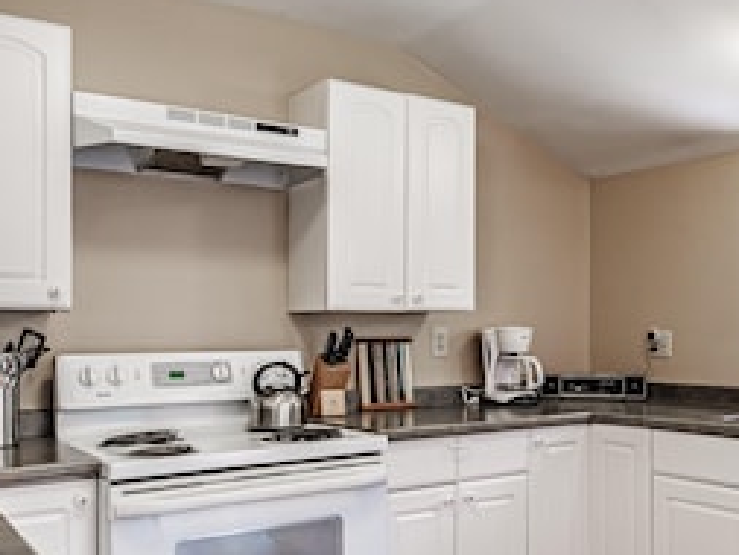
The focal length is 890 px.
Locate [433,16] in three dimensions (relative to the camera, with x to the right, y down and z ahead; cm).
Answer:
(25, -92, 324)

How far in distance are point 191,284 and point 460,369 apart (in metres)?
1.15

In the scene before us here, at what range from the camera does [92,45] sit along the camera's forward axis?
9.80 feet

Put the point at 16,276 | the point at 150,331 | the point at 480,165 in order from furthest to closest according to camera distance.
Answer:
1. the point at 480,165
2. the point at 150,331
3. the point at 16,276

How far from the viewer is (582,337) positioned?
13.0ft

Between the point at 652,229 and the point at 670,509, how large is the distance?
1.32 metres

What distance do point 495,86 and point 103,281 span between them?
1669mm

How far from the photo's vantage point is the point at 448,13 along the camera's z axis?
320 cm

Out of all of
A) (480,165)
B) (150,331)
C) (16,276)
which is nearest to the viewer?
(16,276)

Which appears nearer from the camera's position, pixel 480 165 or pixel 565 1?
pixel 565 1

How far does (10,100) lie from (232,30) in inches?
35.6

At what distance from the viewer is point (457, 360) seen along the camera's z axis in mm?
3612

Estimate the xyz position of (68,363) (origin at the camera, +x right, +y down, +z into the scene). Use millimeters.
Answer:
(-873, 266, 2766)

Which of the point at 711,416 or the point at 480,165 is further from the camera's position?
the point at 480,165

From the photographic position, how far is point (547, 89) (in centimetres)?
344

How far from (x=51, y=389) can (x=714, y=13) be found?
232cm

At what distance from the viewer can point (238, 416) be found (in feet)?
10.00

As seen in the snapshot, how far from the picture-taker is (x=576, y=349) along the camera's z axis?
3.94 metres

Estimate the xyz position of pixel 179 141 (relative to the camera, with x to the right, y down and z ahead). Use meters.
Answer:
(-0.52, -0.38, 2.66)

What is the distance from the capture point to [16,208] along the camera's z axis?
100 inches

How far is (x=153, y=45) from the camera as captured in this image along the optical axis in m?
3.08

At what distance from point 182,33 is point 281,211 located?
2.18 ft

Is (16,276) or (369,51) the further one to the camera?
(369,51)
